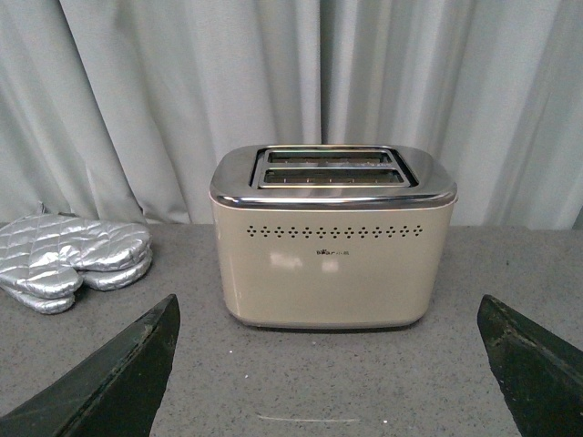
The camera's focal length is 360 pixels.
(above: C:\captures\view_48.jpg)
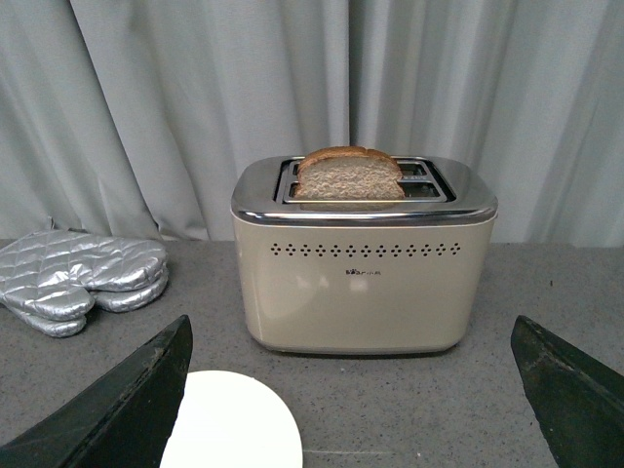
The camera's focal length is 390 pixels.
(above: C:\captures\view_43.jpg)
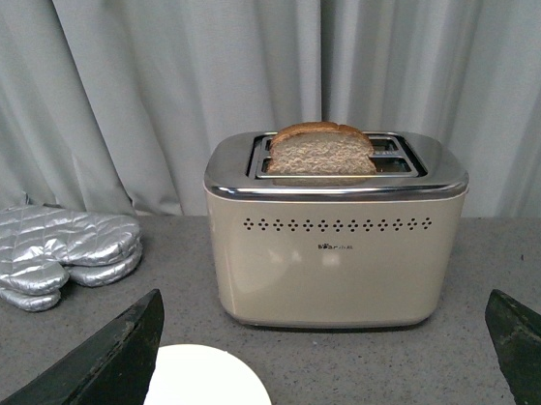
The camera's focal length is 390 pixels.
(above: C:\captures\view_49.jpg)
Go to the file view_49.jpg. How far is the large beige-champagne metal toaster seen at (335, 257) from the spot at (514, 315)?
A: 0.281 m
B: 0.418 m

A

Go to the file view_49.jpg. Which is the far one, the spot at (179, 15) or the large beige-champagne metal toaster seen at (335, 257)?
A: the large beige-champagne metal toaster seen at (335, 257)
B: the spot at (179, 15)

B

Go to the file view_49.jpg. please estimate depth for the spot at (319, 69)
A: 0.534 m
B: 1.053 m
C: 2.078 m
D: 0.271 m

A

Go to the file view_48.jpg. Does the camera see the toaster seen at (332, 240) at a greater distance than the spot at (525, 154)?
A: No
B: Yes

A

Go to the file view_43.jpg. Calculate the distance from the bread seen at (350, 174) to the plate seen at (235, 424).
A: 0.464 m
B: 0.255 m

B

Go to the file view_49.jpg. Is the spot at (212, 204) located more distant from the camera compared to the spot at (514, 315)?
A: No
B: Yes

B

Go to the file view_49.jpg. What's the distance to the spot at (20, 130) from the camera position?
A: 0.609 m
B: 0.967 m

A

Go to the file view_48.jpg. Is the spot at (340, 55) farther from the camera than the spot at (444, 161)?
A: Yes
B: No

B

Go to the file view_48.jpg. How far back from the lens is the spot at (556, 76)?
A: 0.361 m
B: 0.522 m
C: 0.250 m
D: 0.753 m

B

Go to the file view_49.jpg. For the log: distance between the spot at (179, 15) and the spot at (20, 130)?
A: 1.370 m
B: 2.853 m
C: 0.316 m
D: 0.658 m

C

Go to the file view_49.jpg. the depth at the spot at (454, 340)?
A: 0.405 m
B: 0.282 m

A

